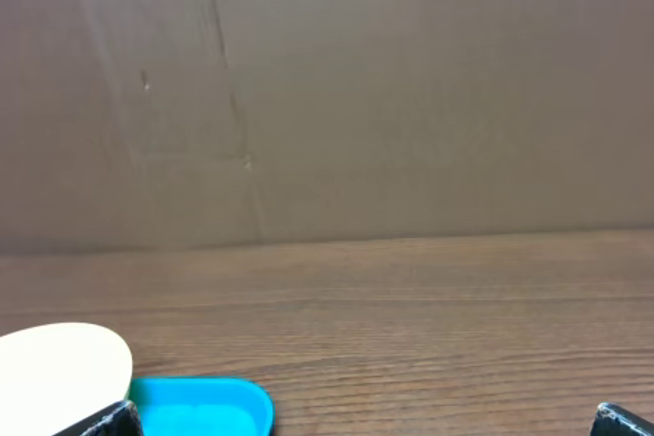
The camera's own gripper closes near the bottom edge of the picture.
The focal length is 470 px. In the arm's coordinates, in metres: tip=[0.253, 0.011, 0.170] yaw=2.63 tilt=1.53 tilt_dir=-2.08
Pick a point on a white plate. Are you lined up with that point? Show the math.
White plate: at (9, 387)
Spot straight below the gripper: below the picture
Gap right in the picture: about -0.300 m
Gap up in the picture: about 0.212 m
Picture right, in the arm's axes = (cos(yaw), sin(yaw)) = (cos(2.63), sin(2.63)) = (-0.872, 0.490)
Picture up, in the arm's axes = (-sin(yaw), cos(yaw)) = (-0.490, -0.872)
Move = gap right * picture right + gap up * picture up = -0.300 * (-0.872, 0.490) + 0.212 * (-0.490, -0.872) = (0.158, -0.332) m
New position = tip + move = (0.253, 0.011) + (0.158, -0.332) = (0.411, -0.321) m
Length of the move = sqrt(0.158^2 + (-0.332)^2) = 0.368 m
Lined up (within 0.02 m)? 0.368 >= 0.02, so no
